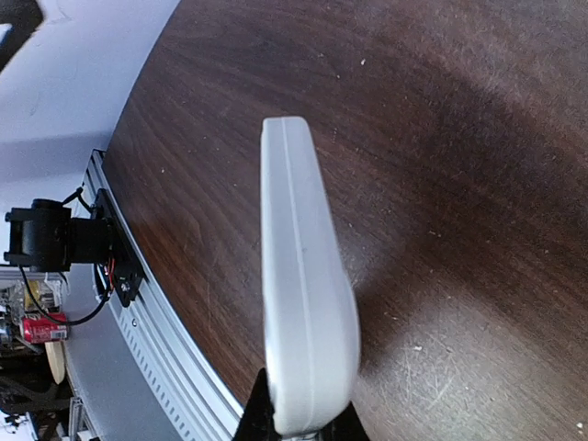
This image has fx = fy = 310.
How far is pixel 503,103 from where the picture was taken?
The depth is 5.8in.

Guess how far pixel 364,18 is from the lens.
The camera is 8.0in from pixel 364,18.

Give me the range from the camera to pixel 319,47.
About 8.8in.

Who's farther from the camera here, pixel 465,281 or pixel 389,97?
I'd go with pixel 389,97.

